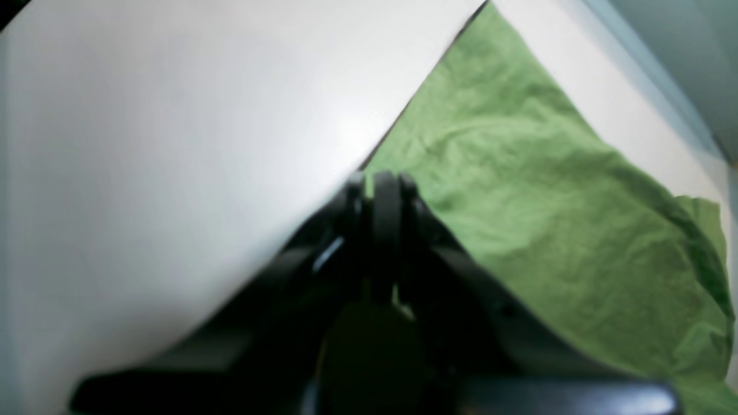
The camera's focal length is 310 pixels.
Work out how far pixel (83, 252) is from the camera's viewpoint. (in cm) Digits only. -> 15.4
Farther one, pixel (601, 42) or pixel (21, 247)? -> pixel (601, 42)
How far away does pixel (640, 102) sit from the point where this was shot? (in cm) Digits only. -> 44.3
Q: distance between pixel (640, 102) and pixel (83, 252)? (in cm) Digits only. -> 62.5
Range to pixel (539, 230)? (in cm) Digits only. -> 28.1
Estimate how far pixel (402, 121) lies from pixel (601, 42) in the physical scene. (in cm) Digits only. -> 38.5
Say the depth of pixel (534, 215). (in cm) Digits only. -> 28.4
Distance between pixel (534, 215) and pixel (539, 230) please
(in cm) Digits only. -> 1.4
